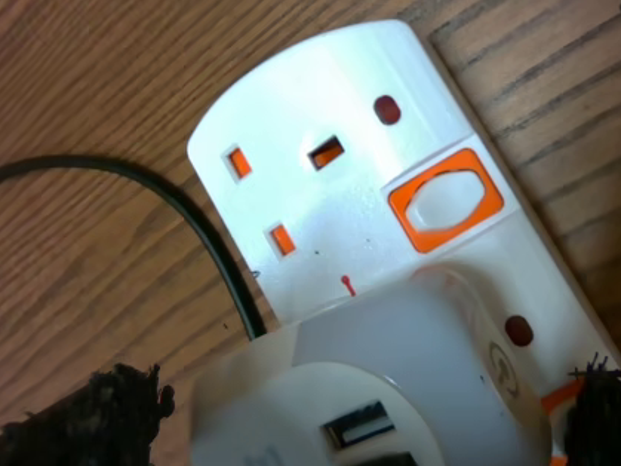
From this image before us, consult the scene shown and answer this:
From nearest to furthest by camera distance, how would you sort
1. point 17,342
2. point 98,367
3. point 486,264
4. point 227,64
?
point 486,264
point 227,64
point 98,367
point 17,342

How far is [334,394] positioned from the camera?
0.08 metres

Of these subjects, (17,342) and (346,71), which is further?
(17,342)

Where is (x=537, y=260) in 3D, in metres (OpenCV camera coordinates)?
(0.048, 0.006, 0.097)

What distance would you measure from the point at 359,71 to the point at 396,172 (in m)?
0.02

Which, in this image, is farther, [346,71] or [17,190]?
[17,190]

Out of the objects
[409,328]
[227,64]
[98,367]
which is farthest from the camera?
[98,367]

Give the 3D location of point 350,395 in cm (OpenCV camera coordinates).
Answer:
(0.7, 2.6, 7.9)

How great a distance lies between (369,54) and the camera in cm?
10.3

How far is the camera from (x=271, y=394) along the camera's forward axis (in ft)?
0.28

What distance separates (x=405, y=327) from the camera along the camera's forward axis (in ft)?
0.25

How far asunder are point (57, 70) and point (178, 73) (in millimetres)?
57

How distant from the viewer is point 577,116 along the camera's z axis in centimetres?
10.6

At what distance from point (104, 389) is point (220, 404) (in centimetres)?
2.0

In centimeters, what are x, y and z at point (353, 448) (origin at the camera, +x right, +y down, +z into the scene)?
(0.7, 3.6, 8.1)

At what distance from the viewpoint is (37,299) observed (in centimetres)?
21.4

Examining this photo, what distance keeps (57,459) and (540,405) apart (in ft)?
0.26

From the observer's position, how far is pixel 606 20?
0.10 meters

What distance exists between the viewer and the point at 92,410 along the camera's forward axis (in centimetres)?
7.8

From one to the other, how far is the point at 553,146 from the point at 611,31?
28mm

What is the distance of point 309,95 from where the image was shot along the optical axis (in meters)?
0.11

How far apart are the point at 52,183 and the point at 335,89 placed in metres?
0.14

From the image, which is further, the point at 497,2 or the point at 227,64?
the point at 227,64
